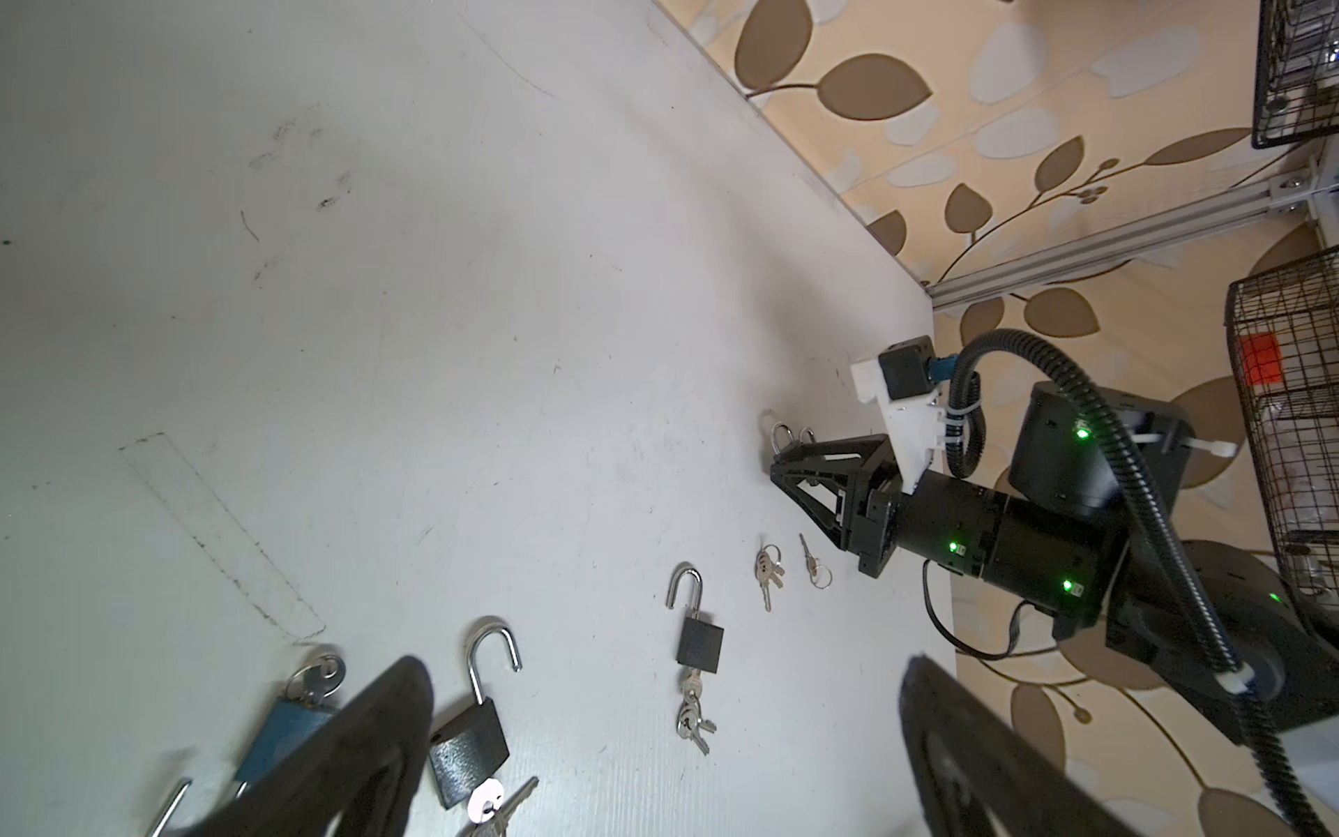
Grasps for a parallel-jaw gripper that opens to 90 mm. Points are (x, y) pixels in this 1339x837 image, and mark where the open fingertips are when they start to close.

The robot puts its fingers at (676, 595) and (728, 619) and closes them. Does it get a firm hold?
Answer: No

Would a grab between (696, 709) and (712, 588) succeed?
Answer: Yes

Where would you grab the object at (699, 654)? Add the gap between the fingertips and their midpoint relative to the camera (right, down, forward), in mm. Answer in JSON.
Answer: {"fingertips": [[667, 621], [725, 645]], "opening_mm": 63, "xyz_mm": [21, 142, 327]}

